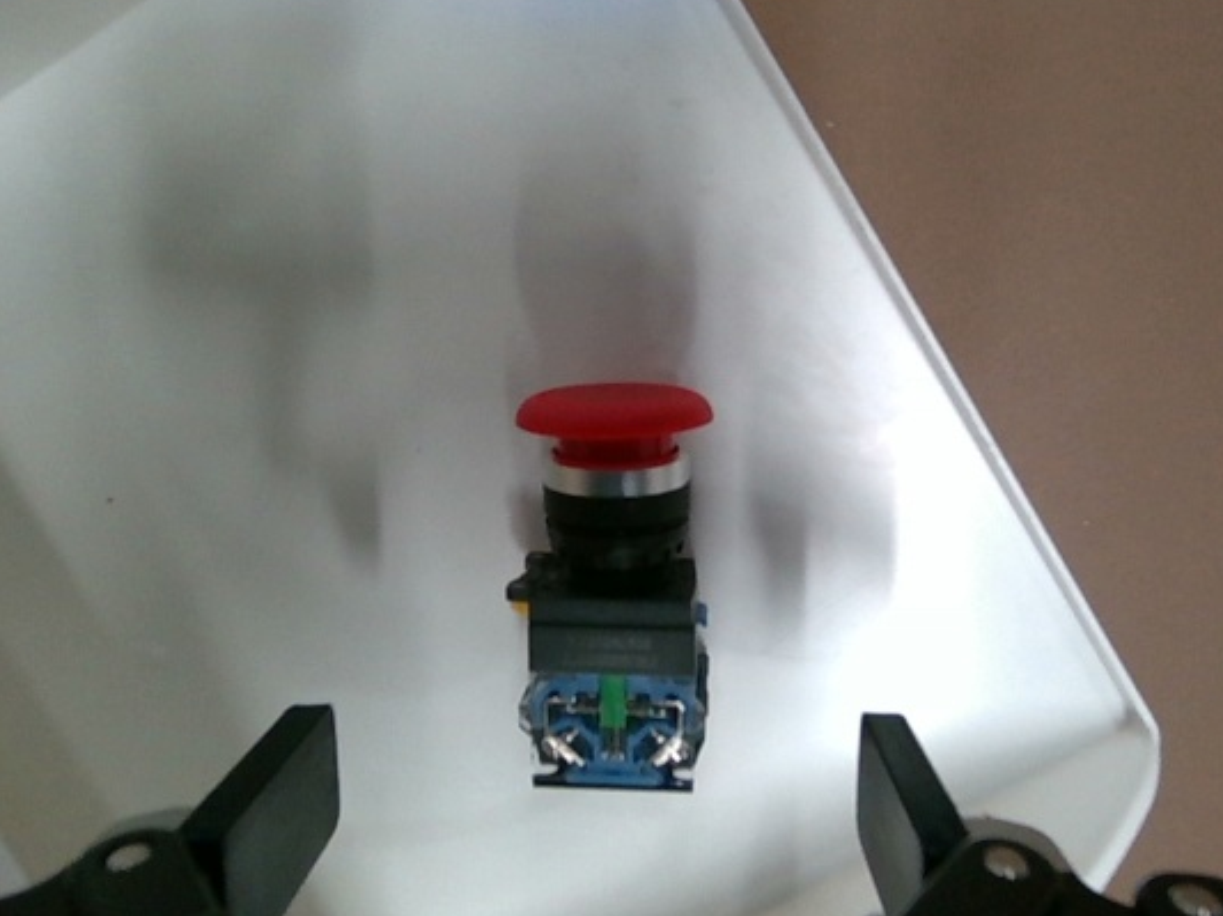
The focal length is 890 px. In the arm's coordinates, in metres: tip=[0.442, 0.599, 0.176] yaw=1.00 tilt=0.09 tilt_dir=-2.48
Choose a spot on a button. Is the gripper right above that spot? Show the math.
Button: at (613, 591)
Spot straight below the gripper: (613, 709)
Gap right in the image ≈ 0.001 m
Gap up in the image ≈ 0.024 m
Image right, in the arm's axes = (cos(yaw), sin(yaw)) = (cos(1.00), sin(1.00)) = (0.540, 0.841)
Image up, in the arm's axes = (-sin(yaw), cos(yaw)) = (-0.841, 0.540)
Move = gap right × image right + gap up × image up = 0.001 × (0.540, 0.841) + 0.024 × (-0.841, 0.540) = (-0.020, 0.014) m
Goal = tip + move = (0.442, 0.599) + (-0.020, 0.014) = (0.422, 0.613) m
Length of the move = √((-0.020)² + 0.014²) = 0.024 m
Lined up (within 0.02 m)? 0.024 ≥ 0.02, so no
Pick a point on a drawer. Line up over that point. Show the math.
Drawer: at (200, 315)
Spot straight below the gripper: (613, 709)
Gap right in the image ≈ -0.098 m
Gap up in the image ≈ 0.079 m
Image right, in the arm's axes = (cos(yaw), sin(yaw)) = (cos(1.00), sin(1.00)) = (0.540, 0.841)
Image up, in the arm's axes = (-sin(yaw), cos(yaw)) = (-0.841, 0.540)
Move = gap right × image right + gap up × image up = -0.098 × (0.540, 0.841) + 0.079 × (-0.841, 0.540) = (-0.119, -0.040) m
Goal = tip + move = (0.442, 0.599) + (-0.119, -0.040) = (0.323, 0.559) m
Length of the move = √((-0.119)² + (-0.040)²) = 0.126 m
Lined up to begin with (within 0.02 m)? 0.126 ≥ 0.02, so no
